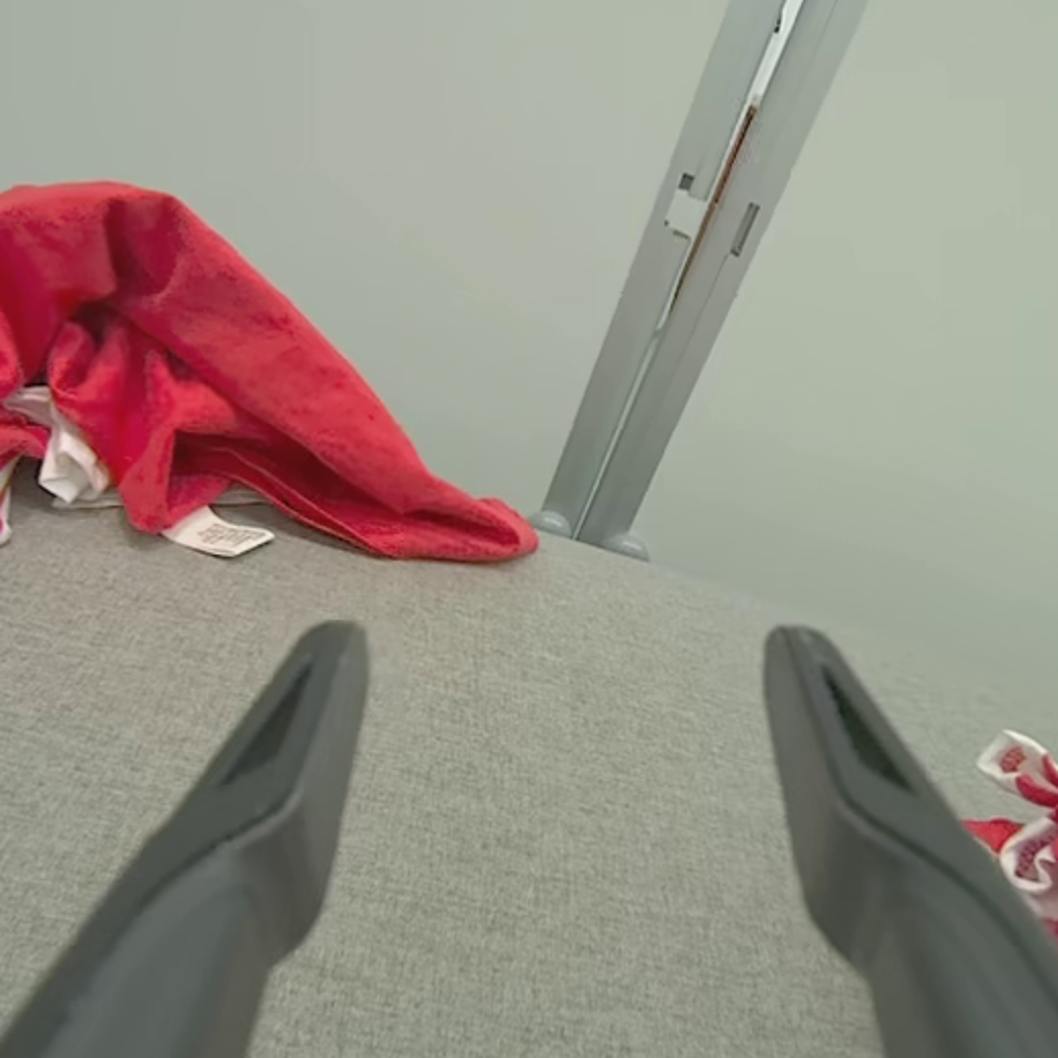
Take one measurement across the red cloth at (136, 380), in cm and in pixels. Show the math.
Real span ≈ 10.6 cm
Edges: (131, 521), (143, 189)
Span in pixels = √((143 − 131)² + (521 − 189)²) = 332 px
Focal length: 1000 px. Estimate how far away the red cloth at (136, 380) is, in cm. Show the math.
Depth = focal length × real span / span in pixels = 1000 × 10.6 / 332 = 31.9 cm
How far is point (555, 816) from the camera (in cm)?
28.6
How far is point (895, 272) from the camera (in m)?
0.687
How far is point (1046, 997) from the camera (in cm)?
6.6
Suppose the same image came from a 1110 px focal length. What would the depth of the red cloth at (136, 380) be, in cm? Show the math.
Depth = focal length × real span / span in pixels = 1110 × 10.6 / 332 = 35.4 cm
